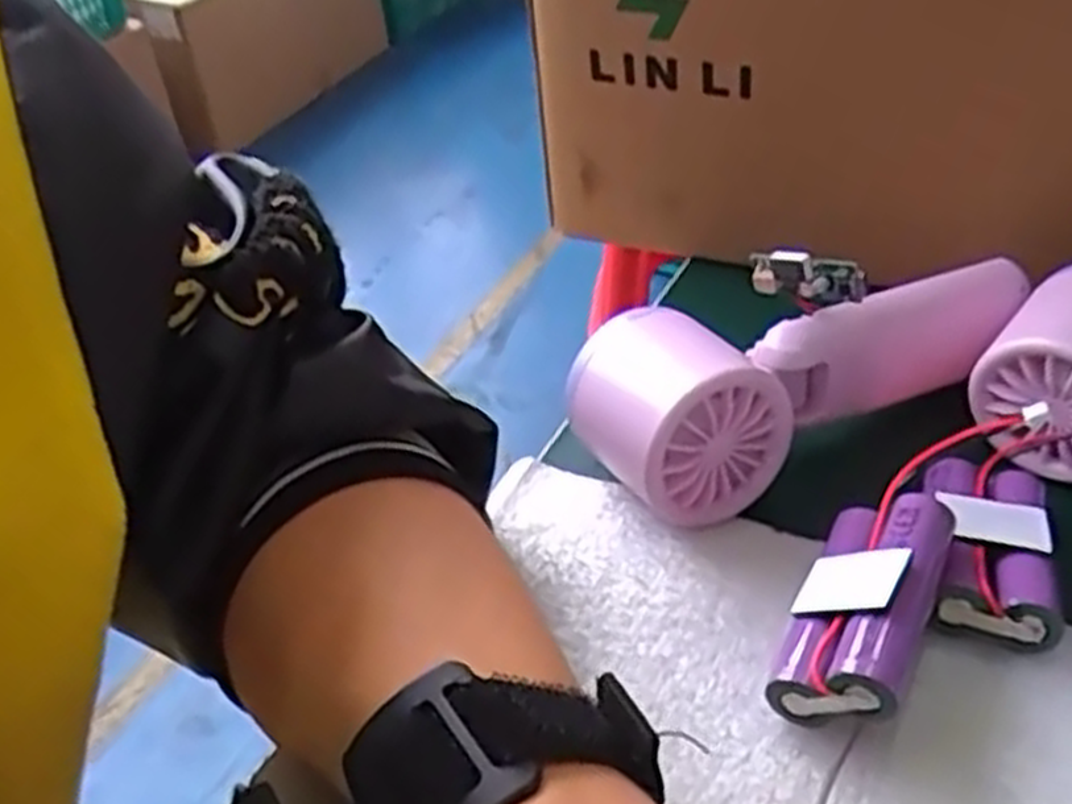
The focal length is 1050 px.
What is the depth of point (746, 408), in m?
0.330
